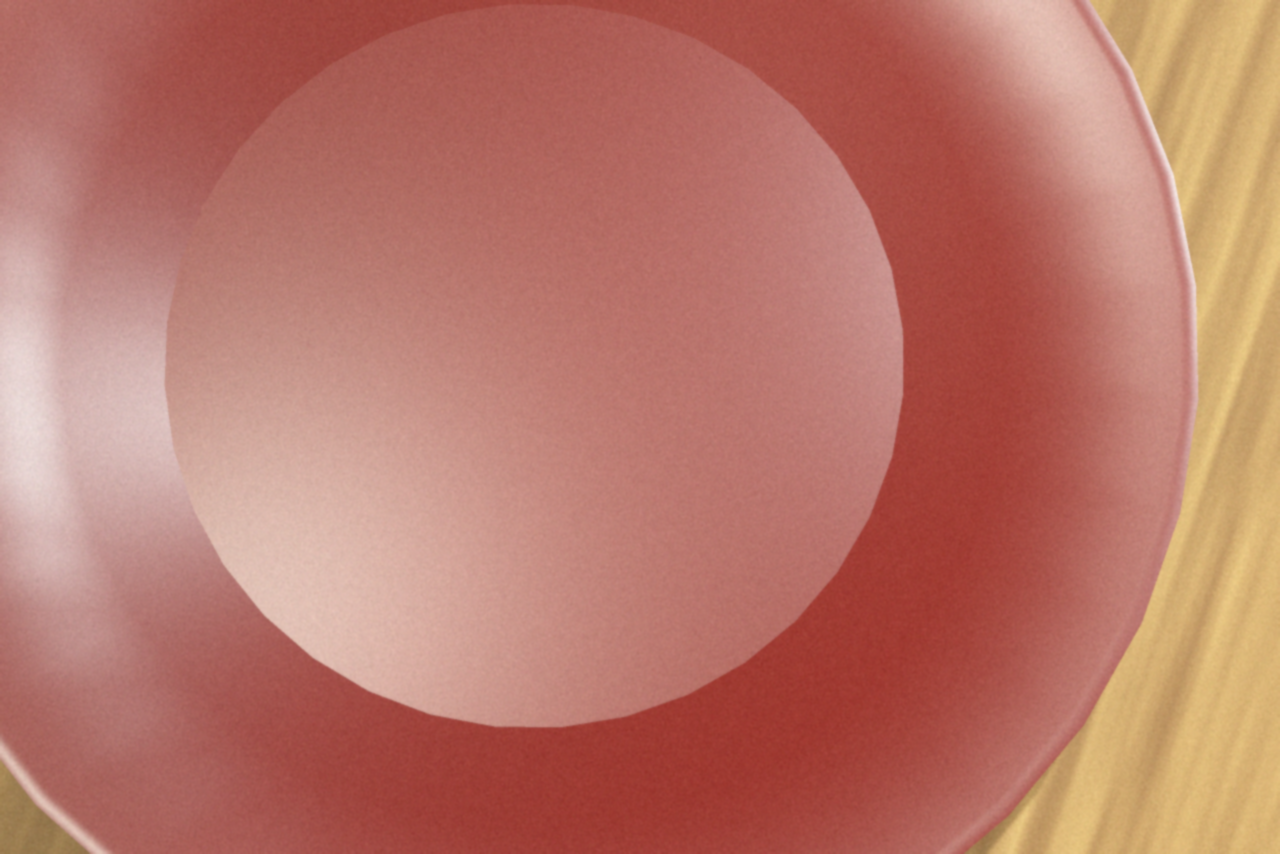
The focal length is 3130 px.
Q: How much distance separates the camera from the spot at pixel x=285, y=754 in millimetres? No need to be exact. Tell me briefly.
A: Somewhere near 516 millimeters.
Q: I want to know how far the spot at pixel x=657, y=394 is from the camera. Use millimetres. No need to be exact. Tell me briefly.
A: It's roughly 533 millimeters from the lens.
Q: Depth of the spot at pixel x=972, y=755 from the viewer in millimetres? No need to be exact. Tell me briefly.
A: Roughly 507 millimeters from the viewpoint.
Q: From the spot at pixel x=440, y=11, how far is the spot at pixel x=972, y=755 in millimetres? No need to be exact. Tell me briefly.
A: About 158 millimeters, straight-line.
